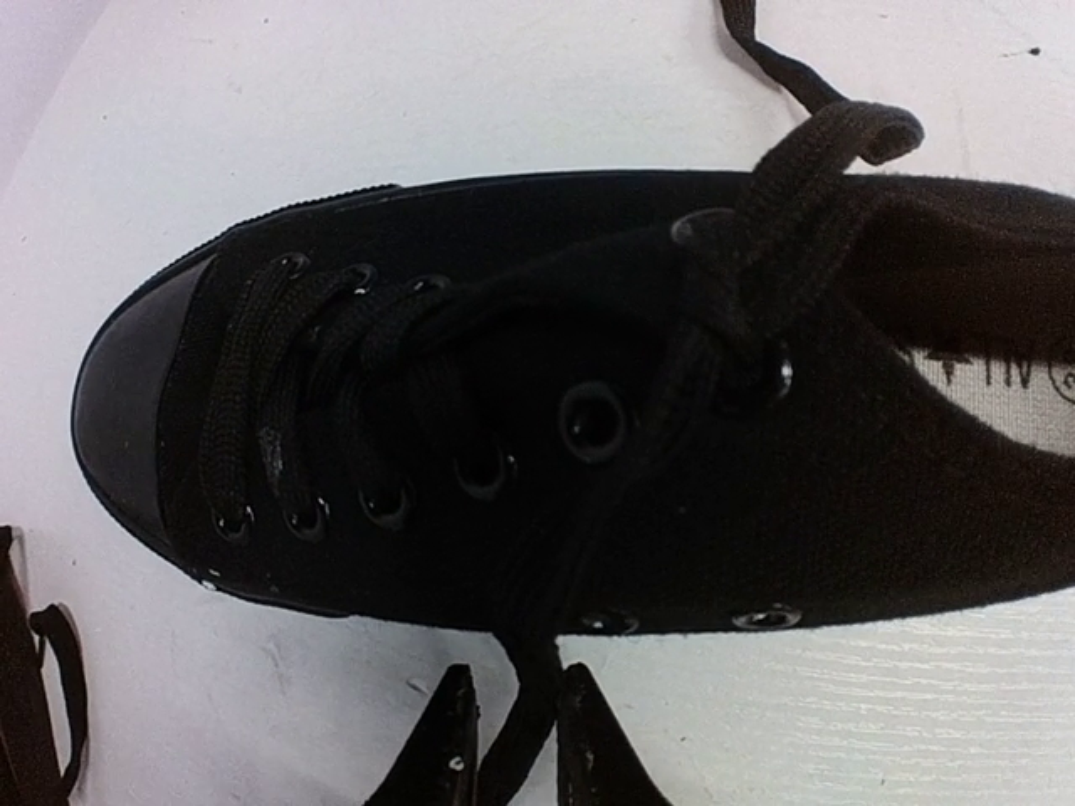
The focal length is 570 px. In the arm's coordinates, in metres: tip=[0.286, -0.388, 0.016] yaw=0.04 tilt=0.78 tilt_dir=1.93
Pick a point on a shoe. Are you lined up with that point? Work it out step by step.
Shoe: at (531, 410)
Where the gripper would land if lowered vertically: (524, 682)
Offset right in the picture: about 0.014 m
Offset up in the picture: about 0.040 m
Picture right, in the arm's axes = (cos(yaw), sin(yaw)) = (cos(0.04), sin(0.04)) = (0.999, 0.040)
Picture up, in the arm's axes = (-sin(yaw), cos(yaw)) = (-0.040, 0.999)
Move = offset right * picture right + offset up * picture up = 0.014 * (0.999, 0.040) + 0.040 * (-0.040, 0.999) = (0.012, 0.041) m
Goal = tip + move = (0.286, -0.388) + (0.012, 0.041) = (0.298, -0.347) m
Length of the move = sqrt(0.012^2 + 0.041^2) = 0.043 m
Lined up (within 0.02 m)? 0.043 >= 0.02, so no
